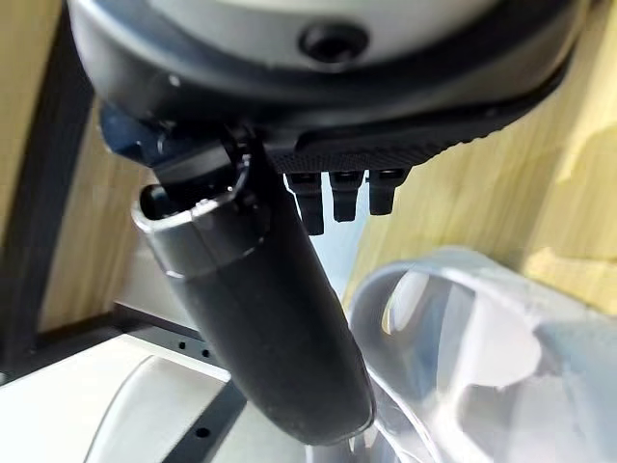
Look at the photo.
In terms of depth, which comes first from the camera: the surface at 538,302 or the surface at 42,279?
surface at 538,302
What depth would a depth sensor at the camera report for the surface at 116,71? I need it in cm. No need to be exact. Number only.
5
Given 30 cm, is the surface at 595,88 nearer the camera than that? Write 1 for yes and 0 for no.
1
Determine the additional camera distance of the surface at 69,190 over the surface at 518,347. I need it in cm. No need to be exact. Number only.
11
How far off is the surface at 544,403 from whoever took this picture? I need it in cm. No need to be exact. Number only.
12
Give me the direct distance from the surface at 518,347 to the surface at 116,71. I need it in cm. No need to be exact. Number only.
17
How far apart, point to point, are the surface at 42,279 and the surface at 595,88? I need it in cm. No need to be exact. Number only.
38
